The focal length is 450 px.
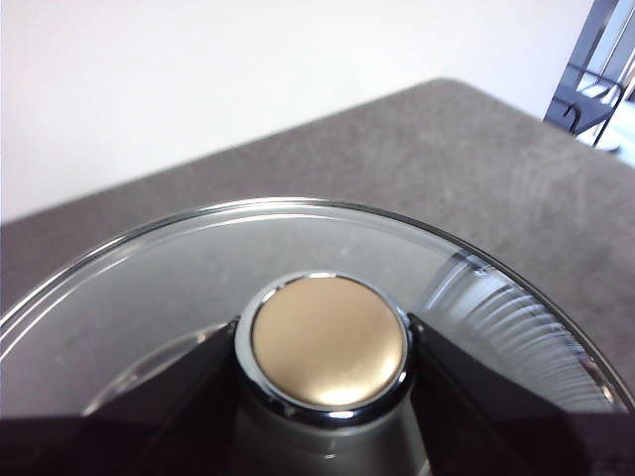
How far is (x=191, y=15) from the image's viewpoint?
22.24 inches

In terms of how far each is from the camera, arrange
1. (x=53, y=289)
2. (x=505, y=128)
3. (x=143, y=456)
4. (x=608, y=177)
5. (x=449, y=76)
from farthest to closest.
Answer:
(x=449, y=76) > (x=505, y=128) > (x=608, y=177) > (x=53, y=289) > (x=143, y=456)

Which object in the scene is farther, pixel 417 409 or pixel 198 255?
pixel 198 255

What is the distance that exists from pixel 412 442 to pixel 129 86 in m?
0.578

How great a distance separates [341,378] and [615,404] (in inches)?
3.74

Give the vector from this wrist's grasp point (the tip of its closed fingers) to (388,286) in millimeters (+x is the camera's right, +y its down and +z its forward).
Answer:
(25, -8, 43)

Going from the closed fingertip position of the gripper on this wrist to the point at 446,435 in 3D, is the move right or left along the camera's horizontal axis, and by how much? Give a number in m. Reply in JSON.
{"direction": "right", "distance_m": 0.028}

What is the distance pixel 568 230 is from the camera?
0.637m

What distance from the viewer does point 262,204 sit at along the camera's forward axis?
0.643 ft

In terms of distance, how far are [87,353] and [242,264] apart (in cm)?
6.2

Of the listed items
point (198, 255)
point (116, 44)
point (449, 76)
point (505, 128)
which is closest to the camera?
point (198, 255)

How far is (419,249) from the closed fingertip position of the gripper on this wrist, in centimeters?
6.9

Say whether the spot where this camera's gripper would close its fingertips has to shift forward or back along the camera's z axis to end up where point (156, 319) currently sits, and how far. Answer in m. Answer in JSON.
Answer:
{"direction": "forward", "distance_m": 0.032}

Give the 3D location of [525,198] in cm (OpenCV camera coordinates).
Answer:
(30.4, -6.0, 68.5)

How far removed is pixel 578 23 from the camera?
4.192 ft

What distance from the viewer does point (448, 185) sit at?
0.694m

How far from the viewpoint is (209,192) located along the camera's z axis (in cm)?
63.3

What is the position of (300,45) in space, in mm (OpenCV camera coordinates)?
(-38, -298, 695)

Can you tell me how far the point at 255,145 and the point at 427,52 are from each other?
424mm

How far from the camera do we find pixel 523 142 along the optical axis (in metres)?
0.808

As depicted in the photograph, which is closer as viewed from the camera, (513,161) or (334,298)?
(334,298)

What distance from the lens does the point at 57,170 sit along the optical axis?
57.0 centimetres

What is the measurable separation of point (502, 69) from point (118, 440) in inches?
49.79

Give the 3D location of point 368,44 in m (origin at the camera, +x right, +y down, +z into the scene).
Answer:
(0.076, -0.339, 0.786)

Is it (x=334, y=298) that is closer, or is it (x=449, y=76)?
(x=334, y=298)

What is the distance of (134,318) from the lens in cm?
16.3

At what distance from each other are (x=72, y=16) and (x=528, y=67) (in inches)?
44.67
